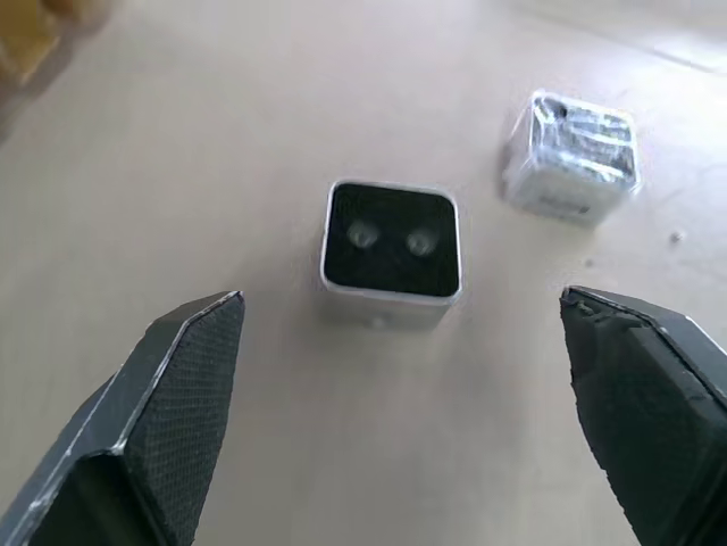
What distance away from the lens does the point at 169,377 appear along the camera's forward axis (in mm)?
65

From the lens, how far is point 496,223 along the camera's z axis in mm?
167

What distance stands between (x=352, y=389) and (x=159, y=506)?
0.232 ft

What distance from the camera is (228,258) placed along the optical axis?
0.470 ft

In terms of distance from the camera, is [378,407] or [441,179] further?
[441,179]

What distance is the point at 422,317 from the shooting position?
0.444 ft

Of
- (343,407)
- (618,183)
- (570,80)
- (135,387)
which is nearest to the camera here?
(135,387)

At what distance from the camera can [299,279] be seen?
0.143 metres

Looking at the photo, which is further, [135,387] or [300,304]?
[300,304]

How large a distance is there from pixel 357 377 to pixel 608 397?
67mm

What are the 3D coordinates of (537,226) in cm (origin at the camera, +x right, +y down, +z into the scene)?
(6.8, -1.6, 16.9)

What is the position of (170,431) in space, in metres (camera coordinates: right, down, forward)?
(-0.027, 0.023, 0.064)

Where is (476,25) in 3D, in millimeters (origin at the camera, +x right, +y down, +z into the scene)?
(62, -127, 232)

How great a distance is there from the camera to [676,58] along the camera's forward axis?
24.0cm

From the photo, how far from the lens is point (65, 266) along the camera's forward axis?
0.440 feet

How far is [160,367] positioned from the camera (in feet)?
0.210

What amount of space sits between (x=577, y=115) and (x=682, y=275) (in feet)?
0.233

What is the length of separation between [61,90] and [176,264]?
9.2cm

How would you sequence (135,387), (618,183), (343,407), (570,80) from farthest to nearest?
(570,80), (618,183), (343,407), (135,387)

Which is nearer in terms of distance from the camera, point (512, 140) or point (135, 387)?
point (135, 387)

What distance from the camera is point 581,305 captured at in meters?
0.092

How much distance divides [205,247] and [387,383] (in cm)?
7.2
